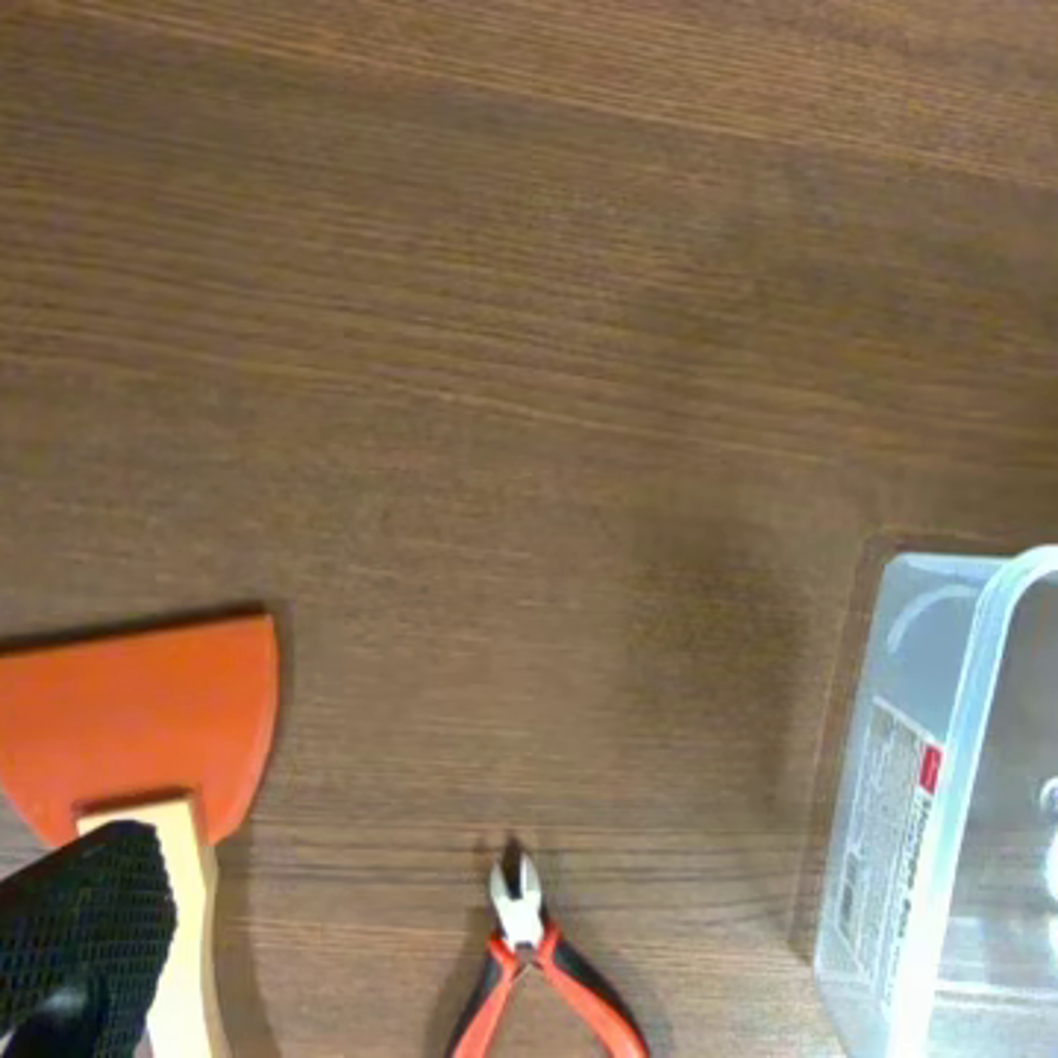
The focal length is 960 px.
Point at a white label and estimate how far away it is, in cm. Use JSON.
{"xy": [891, 812], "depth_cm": 28.0}
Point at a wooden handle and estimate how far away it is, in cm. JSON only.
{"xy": [186, 1012], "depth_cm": 30.4}
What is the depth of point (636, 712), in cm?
33.2
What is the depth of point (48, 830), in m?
0.302
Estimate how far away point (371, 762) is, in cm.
32.2
